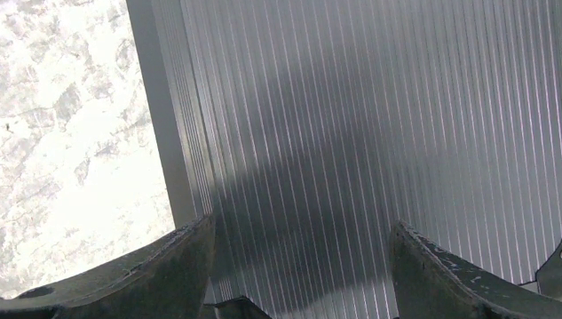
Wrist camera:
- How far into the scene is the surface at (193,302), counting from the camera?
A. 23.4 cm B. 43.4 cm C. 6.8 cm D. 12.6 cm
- D.
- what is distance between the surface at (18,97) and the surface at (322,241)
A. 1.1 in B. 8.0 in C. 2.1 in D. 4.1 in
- B.
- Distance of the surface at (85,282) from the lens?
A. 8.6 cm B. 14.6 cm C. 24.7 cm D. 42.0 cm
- A.
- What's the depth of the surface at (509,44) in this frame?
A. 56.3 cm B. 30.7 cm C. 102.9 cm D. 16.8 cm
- D.
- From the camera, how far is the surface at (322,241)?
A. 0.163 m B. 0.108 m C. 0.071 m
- A.
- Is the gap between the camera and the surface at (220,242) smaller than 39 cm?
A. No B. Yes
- B.
